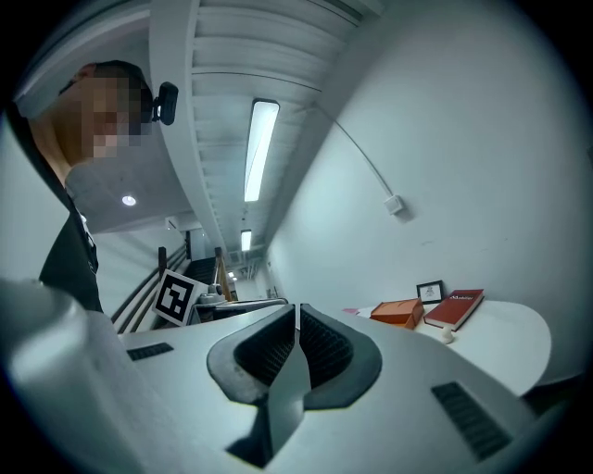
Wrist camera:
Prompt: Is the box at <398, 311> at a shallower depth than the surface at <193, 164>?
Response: yes

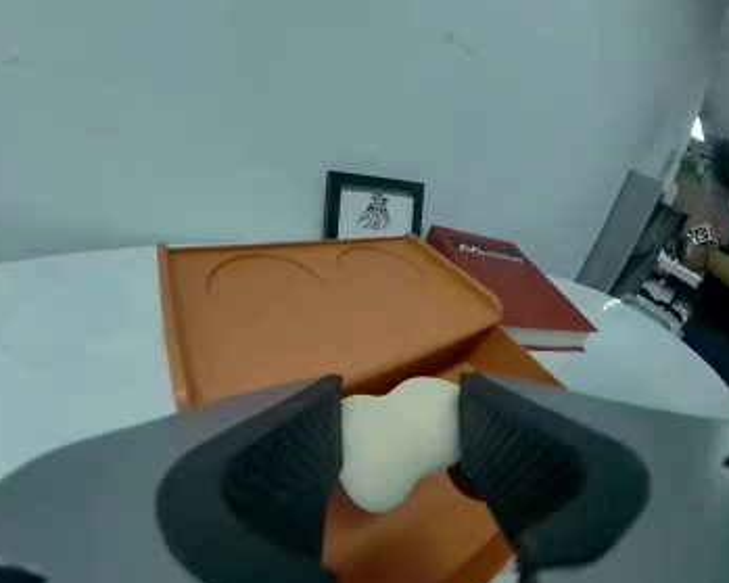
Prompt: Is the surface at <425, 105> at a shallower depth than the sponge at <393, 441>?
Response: no

